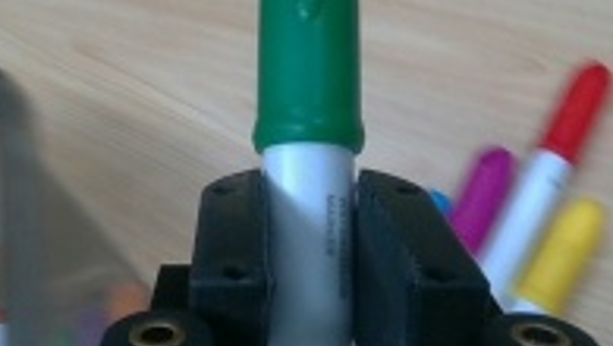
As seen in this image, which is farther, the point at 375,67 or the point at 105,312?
the point at 375,67

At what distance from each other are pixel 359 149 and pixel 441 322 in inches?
1.40

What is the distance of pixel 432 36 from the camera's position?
1.080 feet

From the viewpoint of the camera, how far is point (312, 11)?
0.102 m

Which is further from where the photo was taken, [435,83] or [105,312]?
[435,83]

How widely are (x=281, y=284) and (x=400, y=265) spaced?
21 millimetres

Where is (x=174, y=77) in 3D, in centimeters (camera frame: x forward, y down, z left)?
(35.7, -5.0, 7.0)

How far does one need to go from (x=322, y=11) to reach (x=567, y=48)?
0.236 metres

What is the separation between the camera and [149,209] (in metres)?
0.322

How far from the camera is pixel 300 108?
9.8 cm

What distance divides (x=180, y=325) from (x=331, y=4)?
0.054m

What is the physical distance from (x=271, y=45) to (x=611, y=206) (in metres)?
0.210

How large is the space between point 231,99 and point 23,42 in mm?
150

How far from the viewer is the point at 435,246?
0.272 feet

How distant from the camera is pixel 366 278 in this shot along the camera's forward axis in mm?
93

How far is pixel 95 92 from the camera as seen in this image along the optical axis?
36.5 centimetres

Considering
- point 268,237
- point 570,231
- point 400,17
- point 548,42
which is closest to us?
point 268,237

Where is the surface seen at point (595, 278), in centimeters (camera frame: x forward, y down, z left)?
(26.1, 3.9, -10.6)

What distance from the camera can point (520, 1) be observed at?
327mm

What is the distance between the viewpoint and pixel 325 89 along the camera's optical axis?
0.099 m

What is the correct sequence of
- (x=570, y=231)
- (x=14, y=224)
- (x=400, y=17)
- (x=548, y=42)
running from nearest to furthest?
(x=14, y=224)
(x=570, y=231)
(x=548, y=42)
(x=400, y=17)

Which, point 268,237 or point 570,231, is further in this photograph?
point 570,231

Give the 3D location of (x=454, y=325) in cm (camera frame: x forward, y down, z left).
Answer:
(7.6, 1.7, -1.6)
